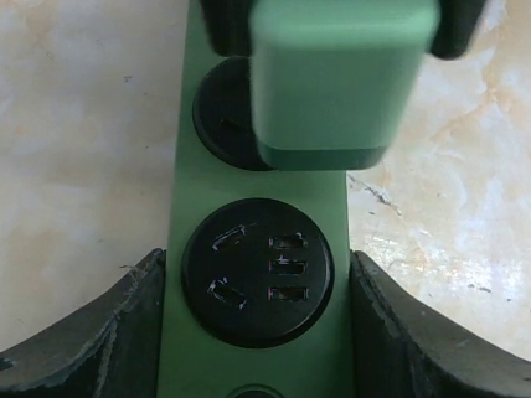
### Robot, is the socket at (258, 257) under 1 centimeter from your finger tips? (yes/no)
no

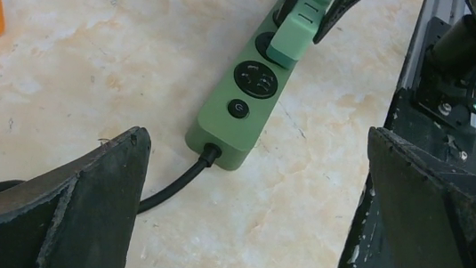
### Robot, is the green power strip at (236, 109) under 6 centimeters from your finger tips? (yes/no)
no

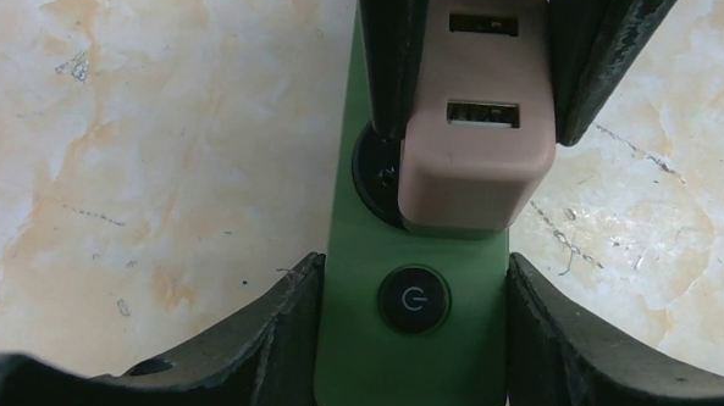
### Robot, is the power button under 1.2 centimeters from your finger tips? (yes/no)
no

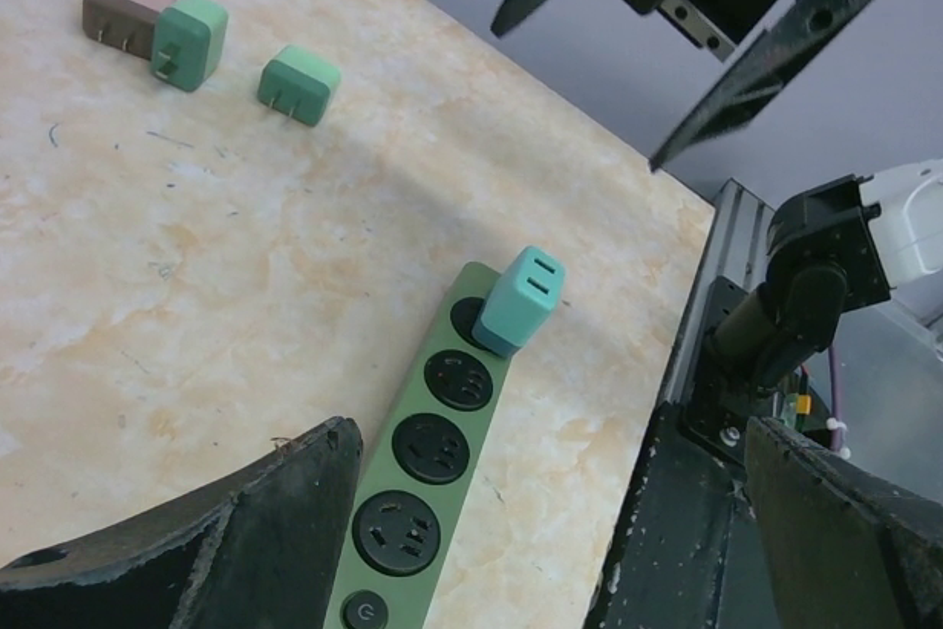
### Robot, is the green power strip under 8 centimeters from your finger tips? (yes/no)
no

